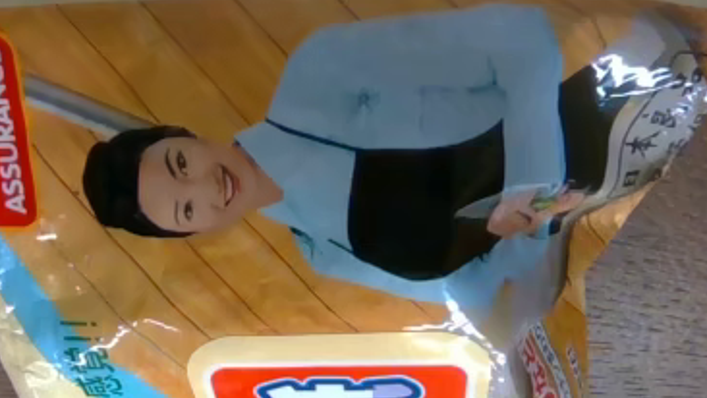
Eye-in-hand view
Question: Estimate how far pixel (x=366, y=194) lies from pixel (x=49, y=87) in the physical scene. Say it as you would aloud.
Answer: two inches

Question: Estimate how far pixel (x=470, y=107) lies from pixel (x=132, y=381) in the physical scene. Say it as you would aloud.
Answer: three inches

Question: How far into the scene is pixel (x=132, y=381), counting from the camera? Say it as you would aloud.
Answer: four inches

Question: What's the depth to pixel (x=348, y=78)? Say it as you would aloud.
Answer: three inches

Question: How far does pixel (x=470, y=107) lie from the point of view of this shot? Say it as you would aloud.
Answer: four inches

